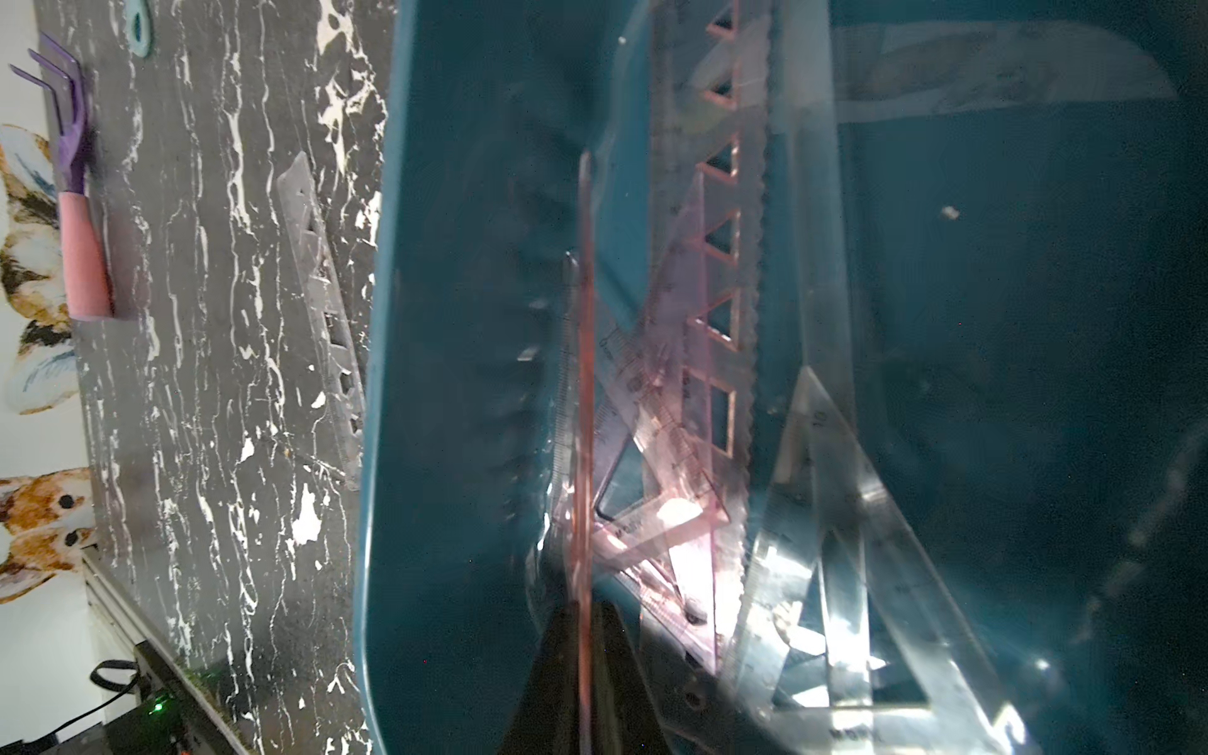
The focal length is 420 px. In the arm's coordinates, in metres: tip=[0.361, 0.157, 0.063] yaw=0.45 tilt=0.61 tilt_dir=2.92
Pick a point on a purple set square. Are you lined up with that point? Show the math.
Purple set square: at (687, 290)
Where the gripper would land if lowered straight down: (658, 541)
Gap right in the picture ≈ 0.008 m
Gap up in the picture ≈ 0.073 m
Picture right, in the arm's axes = (cos(yaw), sin(yaw)) = (cos(0.45), sin(0.45)) = (0.900, 0.435)
Picture up, in the arm's axes = (-sin(yaw), cos(yaw)) = (-0.435, 0.900)
Move = gap right × picture right + gap up × picture up = 0.008 × (0.900, 0.435) + 0.073 × (-0.435, 0.900) = (-0.025, 0.069) m
Target = tip + move = (0.361, 0.157) + (-0.025, 0.069) = (0.336, 0.226) m
Length of the move = √((-0.025)² + 0.069²) = 0.073 m
Lined up (within 0.02 m)? 0.073 ≥ 0.02, so no
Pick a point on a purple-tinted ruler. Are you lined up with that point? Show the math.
Purple-tinted ruler: at (586, 392)
Where the gripper would land if lowered straight down: (658, 541)
Gap right in the picture ≈ -0.025 m
Gap up in the picture ≈ 0.043 m
Picture right, in the arm's axes = (cos(yaw), sin(yaw)) = (cos(0.45), sin(0.45)) = (0.900, 0.435)
Picture up, in the arm's axes = (-sin(yaw), cos(yaw)) = (-0.435, 0.900)
Move = gap right × picture right + gap up × picture up = -0.025 × (0.900, 0.435) + 0.043 × (-0.435, 0.900) = (-0.041, 0.028) m
Target = tip + move = (0.361, 0.157) + (-0.041, 0.028) = (0.320, 0.185) m
Length of the move = √((-0.041)² + 0.028²) = 0.050 m
Lined up (within 0.02 m)? 0.050 ≥ 0.02, so no
